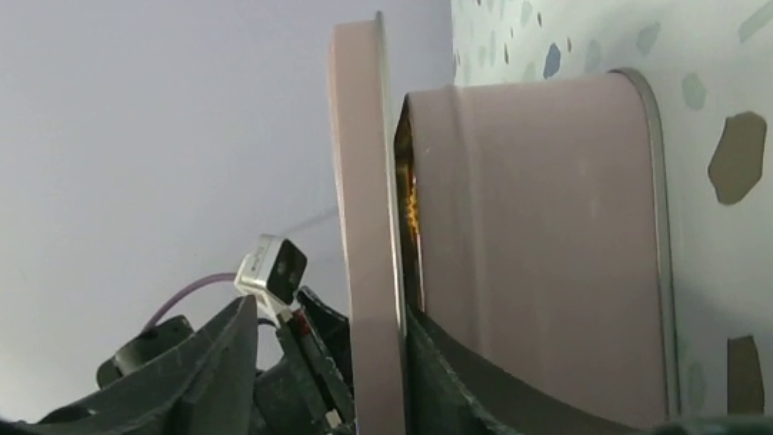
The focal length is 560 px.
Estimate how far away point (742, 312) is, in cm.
10.5
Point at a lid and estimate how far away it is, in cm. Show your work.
Position in the image: (369, 321)
Edge pixels: (351, 298), (402, 295)
Size in the image = sqrt((402 - 351)**2 + (298 - 295)**2) = 51 px
True size ~ 1.1 cm
Depth = focal length * true size / size in the image = 560 * 1.1 / 51 = 12.1 cm
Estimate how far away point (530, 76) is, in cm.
22.9
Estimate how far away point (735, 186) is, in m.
0.104
